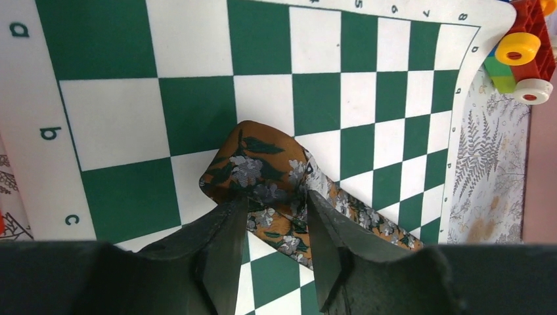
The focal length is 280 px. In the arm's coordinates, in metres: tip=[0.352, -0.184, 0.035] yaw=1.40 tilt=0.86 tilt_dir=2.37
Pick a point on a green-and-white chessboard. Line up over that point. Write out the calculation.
Green-and-white chessboard: pixel (136, 77)
Spot straight below the gripper: (275, 196)
Offset right in the image ~ -0.059 m
Offset up in the image ~ 0.059 m
Image right, in the arm's axes = (cos(yaw), sin(yaw)) = (cos(1.40), sin(1.40)) = (0.170, 0.985)
Image up, in the arm's axes = (-sin(yaw), cos(yaw)) = (-0.985, 0.170)
Move = offset right * image right + offset up * image up = -0.059 * (0.170, 0.985) + 0.059 * (-0.985, 0.170) = (-0.068, -0.048) m
New position = tip + move = (0.352, -0.184) + (-0.068, -0.048) = (0.284, -0.232) m
Distance to move = sqrt((-0.068)**2 + (-0.048)**2) = 0.083 m
Lined up before moving (within 0.02 m)? 0.083 >= 0.02, so no
